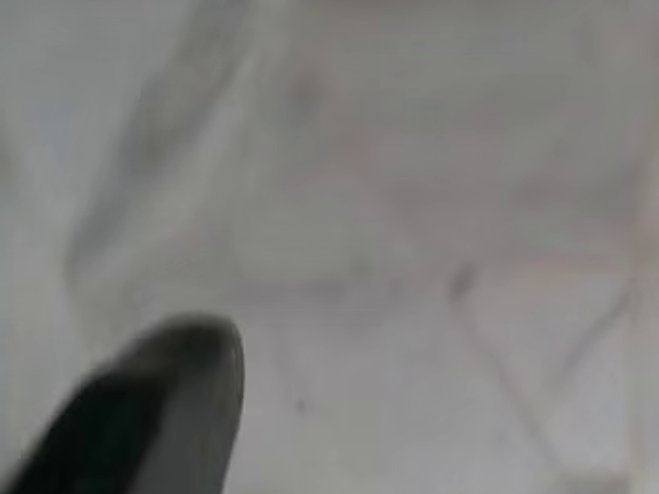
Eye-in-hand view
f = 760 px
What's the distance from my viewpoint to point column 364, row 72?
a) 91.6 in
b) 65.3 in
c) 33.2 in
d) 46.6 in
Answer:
c
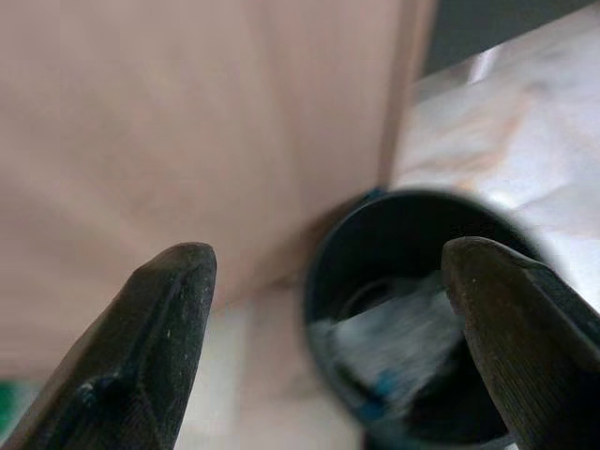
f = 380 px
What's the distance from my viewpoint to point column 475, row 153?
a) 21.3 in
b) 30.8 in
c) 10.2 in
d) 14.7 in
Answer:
b
